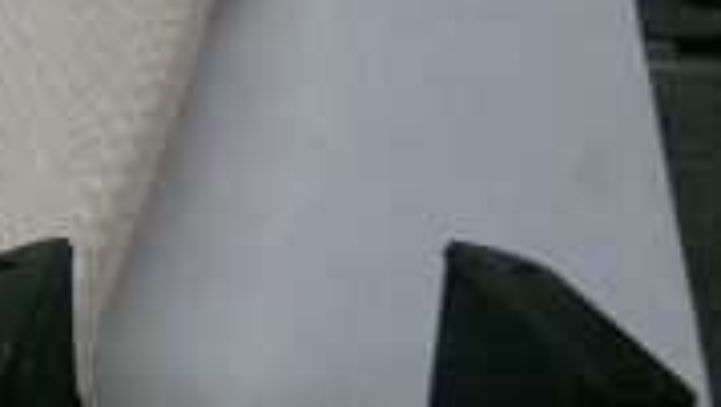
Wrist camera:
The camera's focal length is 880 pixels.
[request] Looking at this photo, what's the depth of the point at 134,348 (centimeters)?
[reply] approximately 15cm
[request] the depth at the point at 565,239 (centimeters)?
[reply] approximately 17cm
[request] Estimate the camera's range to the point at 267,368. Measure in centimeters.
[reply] approximately 15cm
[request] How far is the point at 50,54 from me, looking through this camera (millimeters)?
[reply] approximately 186mm
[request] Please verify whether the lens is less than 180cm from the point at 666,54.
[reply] yep
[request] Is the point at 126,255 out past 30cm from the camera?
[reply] nope
